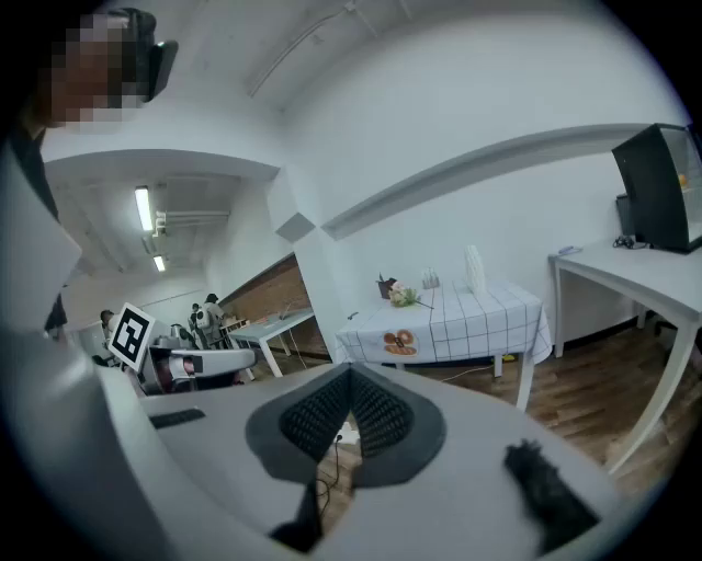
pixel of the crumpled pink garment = Not in this picture.
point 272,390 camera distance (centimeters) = 6.8
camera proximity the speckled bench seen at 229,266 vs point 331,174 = Not in the image.
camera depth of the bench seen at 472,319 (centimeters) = 45.4
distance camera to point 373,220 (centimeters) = 128.5
